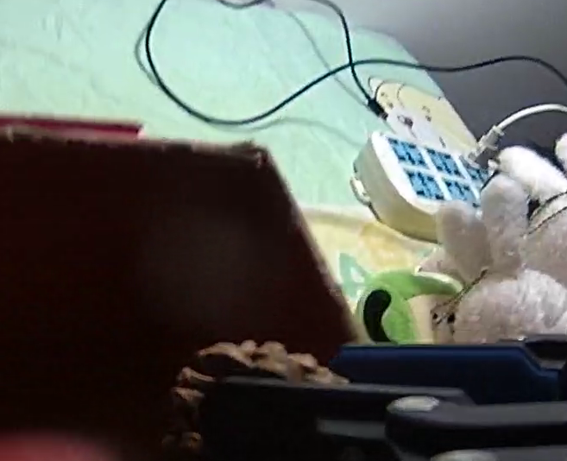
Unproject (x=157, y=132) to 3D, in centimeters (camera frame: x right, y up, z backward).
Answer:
(-8.6, 6.8, -43.2)

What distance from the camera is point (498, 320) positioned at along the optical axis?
27.3 centimetres

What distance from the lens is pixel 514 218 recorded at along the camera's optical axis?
0.291m

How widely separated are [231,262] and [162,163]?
0.056 meters

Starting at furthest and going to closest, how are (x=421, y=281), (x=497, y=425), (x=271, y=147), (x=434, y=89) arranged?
(x=434, y=89)
(x=271, y=147)
(x=421, y=281)
(x=497, y=425)

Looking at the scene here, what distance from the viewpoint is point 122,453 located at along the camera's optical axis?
257 mm

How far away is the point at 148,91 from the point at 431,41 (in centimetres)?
46.4

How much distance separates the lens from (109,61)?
46.7 cm

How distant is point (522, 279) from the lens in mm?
278

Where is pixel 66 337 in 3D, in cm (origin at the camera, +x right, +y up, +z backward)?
(-9.5, -4.5, -26.7)

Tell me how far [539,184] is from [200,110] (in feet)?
0.815

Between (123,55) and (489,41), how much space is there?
55.2cm

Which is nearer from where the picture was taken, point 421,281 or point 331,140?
point 421,281

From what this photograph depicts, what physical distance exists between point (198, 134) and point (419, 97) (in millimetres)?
310

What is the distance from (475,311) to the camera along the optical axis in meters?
0.287

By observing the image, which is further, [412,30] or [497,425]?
[412,30]

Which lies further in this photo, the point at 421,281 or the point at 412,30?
the point at 412,30

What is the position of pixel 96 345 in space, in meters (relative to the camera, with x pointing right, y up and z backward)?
(-0.085, -0.050, -0.278)

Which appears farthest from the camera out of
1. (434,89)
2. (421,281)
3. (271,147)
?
(434,89)

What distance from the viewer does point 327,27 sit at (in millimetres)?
687

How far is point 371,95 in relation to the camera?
618mm

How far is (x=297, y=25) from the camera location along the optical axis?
2.162 feet

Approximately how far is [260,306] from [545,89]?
0.858 meters
